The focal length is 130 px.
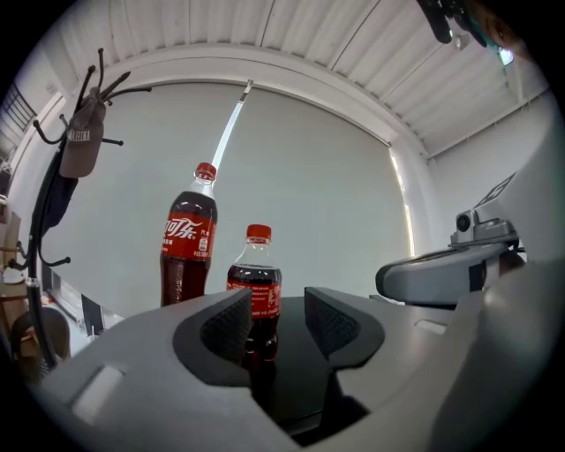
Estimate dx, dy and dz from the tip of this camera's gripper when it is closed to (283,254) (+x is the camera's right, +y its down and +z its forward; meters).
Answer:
(-0.004, 0.097, 0.535)

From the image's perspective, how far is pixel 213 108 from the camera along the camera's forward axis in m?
0.702

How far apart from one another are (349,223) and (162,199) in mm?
1063

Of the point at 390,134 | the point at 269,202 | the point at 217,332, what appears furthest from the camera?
the point at 390,134

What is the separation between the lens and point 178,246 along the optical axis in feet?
0.376

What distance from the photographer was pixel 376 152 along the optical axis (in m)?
1.146

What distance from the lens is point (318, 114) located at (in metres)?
0.986

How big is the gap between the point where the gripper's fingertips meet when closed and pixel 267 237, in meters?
0.062

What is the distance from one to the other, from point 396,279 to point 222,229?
627mm

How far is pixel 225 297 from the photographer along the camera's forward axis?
7.5 centimetres

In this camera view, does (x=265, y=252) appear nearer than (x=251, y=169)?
Yes

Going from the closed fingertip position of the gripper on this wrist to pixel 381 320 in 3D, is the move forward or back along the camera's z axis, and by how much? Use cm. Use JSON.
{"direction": "back", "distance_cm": 6.9}

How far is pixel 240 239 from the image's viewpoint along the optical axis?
0.600 meters

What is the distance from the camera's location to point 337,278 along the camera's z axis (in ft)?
2.307

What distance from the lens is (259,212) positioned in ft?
2.141

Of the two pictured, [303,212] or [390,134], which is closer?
[303,212]

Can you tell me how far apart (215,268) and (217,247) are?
0.314 ft

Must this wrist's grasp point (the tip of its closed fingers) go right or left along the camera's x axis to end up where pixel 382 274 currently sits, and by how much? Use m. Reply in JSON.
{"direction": "right", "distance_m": 0.063}

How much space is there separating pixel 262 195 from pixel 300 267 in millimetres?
420

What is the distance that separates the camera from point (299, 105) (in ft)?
3.097

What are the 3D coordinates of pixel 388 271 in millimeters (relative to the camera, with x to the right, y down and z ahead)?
(73, 33, 75)

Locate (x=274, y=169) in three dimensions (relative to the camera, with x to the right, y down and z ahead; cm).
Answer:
(-5.1, -31.7, 72.9)

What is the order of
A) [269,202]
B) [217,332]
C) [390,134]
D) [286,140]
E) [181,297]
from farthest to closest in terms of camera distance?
[390,134] → [286,140] → [269,202] → [181,297] → [217,332]

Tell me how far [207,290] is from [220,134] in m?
0.860

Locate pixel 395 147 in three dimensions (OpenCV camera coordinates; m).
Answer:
(1.393, -0.944, 1.214)

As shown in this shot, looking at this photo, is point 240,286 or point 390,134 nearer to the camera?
point 240,286

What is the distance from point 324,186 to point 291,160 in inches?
10.40
